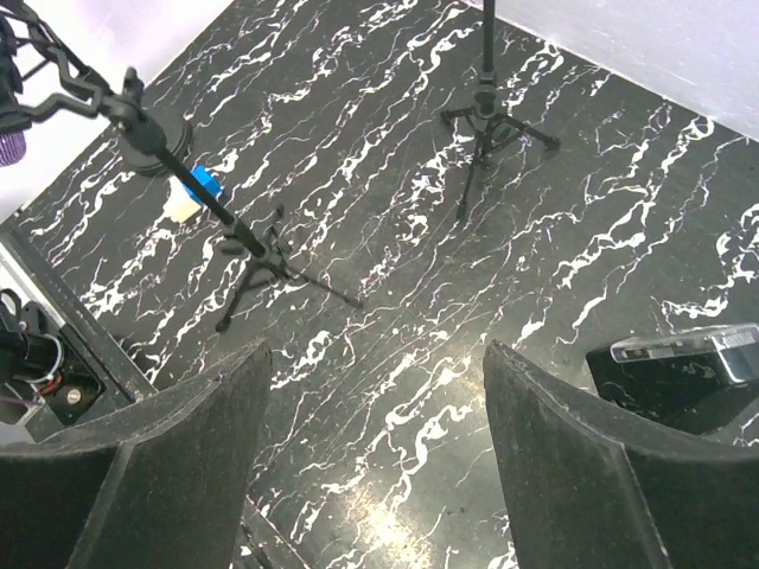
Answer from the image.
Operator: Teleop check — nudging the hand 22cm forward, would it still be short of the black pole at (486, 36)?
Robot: Yes
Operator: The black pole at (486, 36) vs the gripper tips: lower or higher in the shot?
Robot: Higher
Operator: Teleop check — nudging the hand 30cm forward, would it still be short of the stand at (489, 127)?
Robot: Yes
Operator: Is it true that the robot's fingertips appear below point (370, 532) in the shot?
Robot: No
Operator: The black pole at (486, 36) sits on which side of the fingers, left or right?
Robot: right
